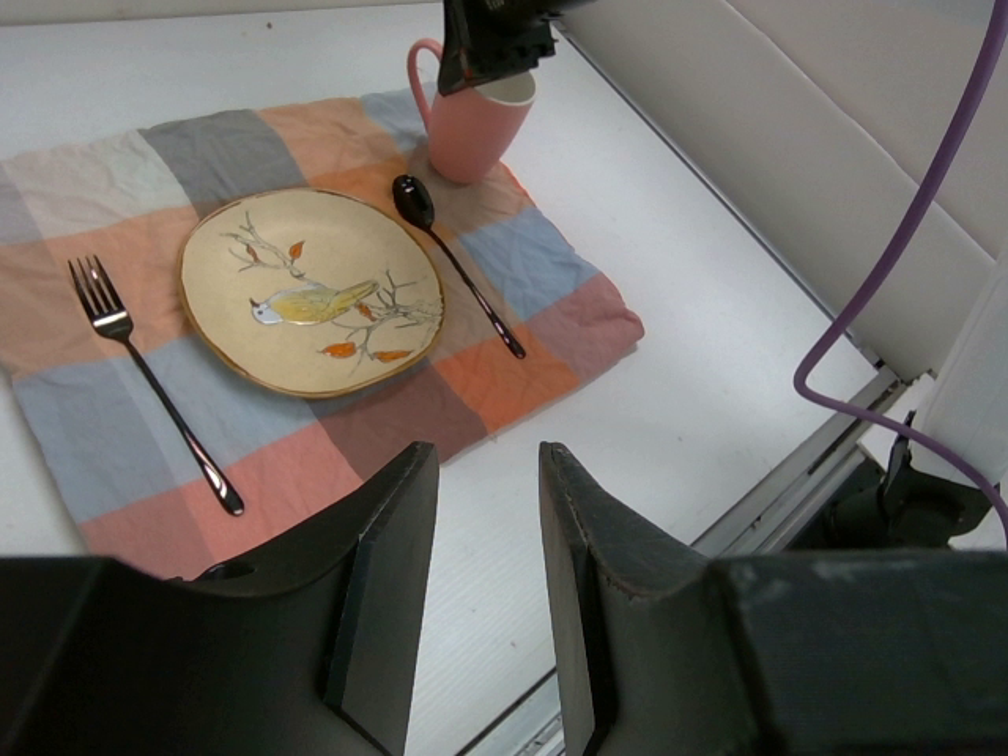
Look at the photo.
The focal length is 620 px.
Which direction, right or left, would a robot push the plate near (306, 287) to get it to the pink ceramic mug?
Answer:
right
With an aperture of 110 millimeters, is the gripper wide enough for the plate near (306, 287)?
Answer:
no
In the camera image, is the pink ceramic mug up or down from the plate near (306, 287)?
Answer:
up
